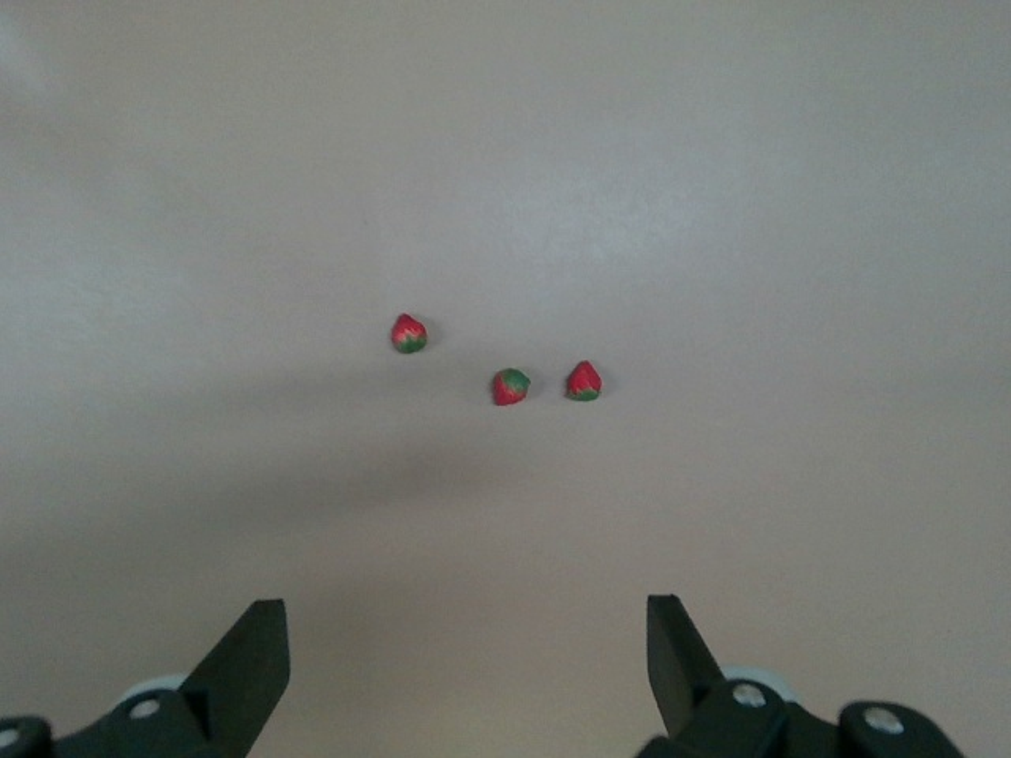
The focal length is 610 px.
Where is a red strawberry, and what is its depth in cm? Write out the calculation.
Pixel: (585, 386)
Opposite edges: (584, 360), (584, 400)
Size in the image = 400 - 360 = 40 px
Physical size ≈ 3.6 cm
Distance = focal length · physical size / size in the image = 610 · 3.6 / 40 = 54.9 cm
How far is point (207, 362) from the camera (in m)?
0.58
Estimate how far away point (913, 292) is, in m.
0.57
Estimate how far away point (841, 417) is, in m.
0.59
